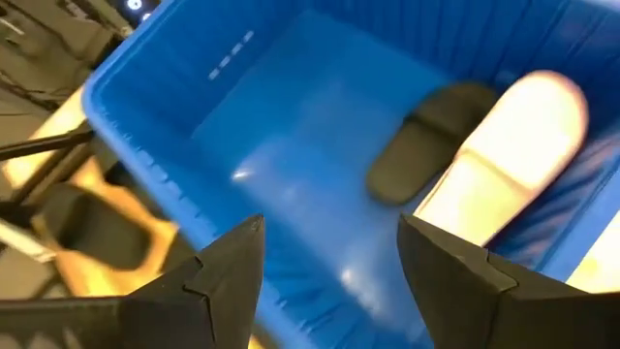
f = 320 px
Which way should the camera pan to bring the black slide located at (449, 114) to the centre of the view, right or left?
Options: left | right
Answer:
right
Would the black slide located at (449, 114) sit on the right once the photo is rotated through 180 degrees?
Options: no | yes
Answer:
no
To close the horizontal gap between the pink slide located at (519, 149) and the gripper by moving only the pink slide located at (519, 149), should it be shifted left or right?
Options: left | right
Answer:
left
